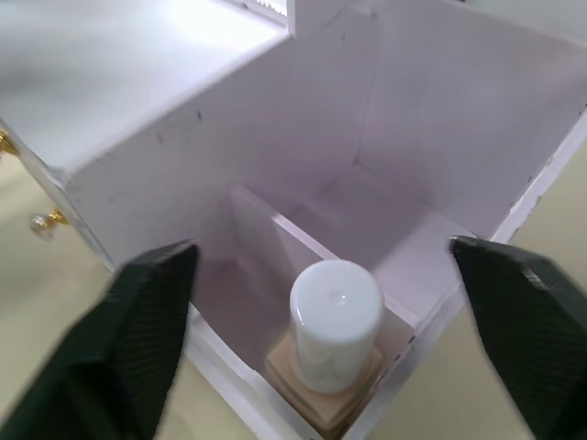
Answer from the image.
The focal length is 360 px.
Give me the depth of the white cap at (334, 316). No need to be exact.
About 3 inches.
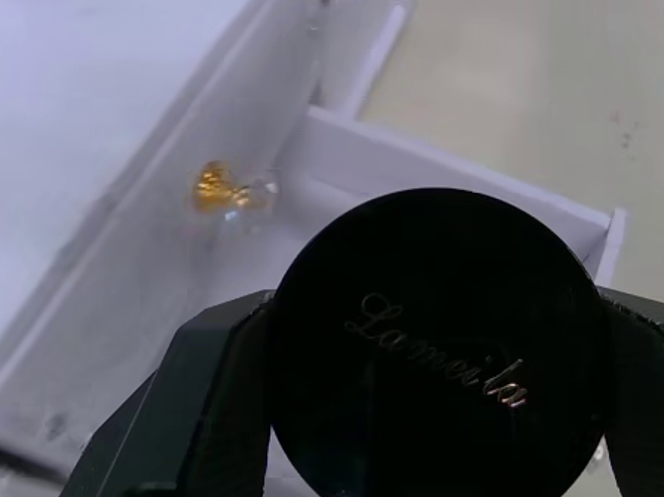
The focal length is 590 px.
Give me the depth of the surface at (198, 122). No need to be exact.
About 6 inches.
